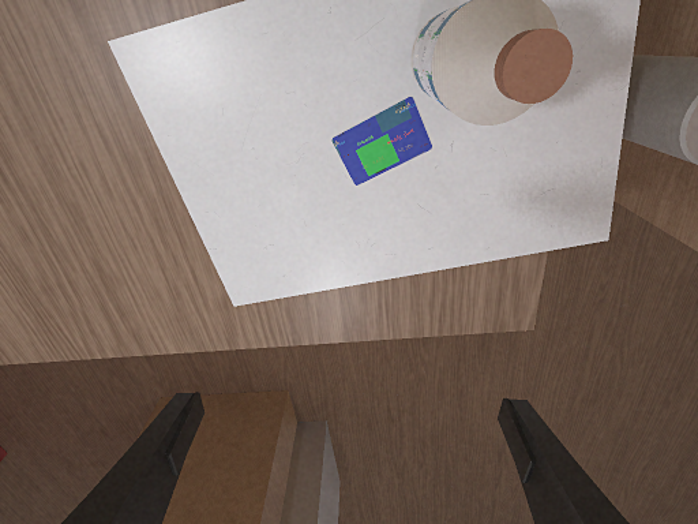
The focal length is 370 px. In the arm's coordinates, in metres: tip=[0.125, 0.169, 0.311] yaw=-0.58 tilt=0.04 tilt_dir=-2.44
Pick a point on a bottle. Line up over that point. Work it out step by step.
Bottle: pixel (479, 52)
Going straight down, the gripper lands at: (357, 161)
Error right in the picture ≈ 0.062 m
Error up in the picture ≈ 0.098 m
Picture right, in the arm's axes = (cos(yaw), sin(yaw)) = (cos(-0.58), sin(-0.58)) = (0.836, -0.548)
Picture up, in the arm's axes = (-sin(yaw), cos(yaw)) = (0.548, 0.836)
Move = error right × picture right + error up × picture up = 0.062 × (0.836, -0.548) + 0.098 × (0.548, 0.836) = (0.106, 0.048) m
Goal = tip + move = (0.125, 0.169) + (0.106, 0.048) = (0.231, 0.217) m
Distance to move = √(0.106² + 0.048²) = 0.116 m
Lined up already (within 0.02 m)? 0.116 ≥ 0.02, so no
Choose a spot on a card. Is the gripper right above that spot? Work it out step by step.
Card: pixel (383, 141)
Going straight down, the gripper lands at: (357, 161)
Error right in the picture ≈ 0.026 m
Error up in the picture ≈ 0.021 m
Picture right, in the arm's axes = (cos(yaw), sin(yaw)) = (cos(-0.58), sin(-0.58)) = (0.836, -0.548)
Picture up, in the arm's axes = (-sin(yaw), cos(yaw)) = (0.548, 0.836)
Move = error right × picture right + error up × picture up = 0.026 × (0.836, -0.548) + 0.021 × (0.548, 0.836) = (0.033, 0.003) m
Goal = tip + move = (0.125, 0.169) + (0.033, 0.003) = (0.158, 0.172) m
Distance to move = √(0.033² + 0.003²) = 0.033 m
Lined up (within 0.02 m)? 0.033 ≥ 0.02, so no
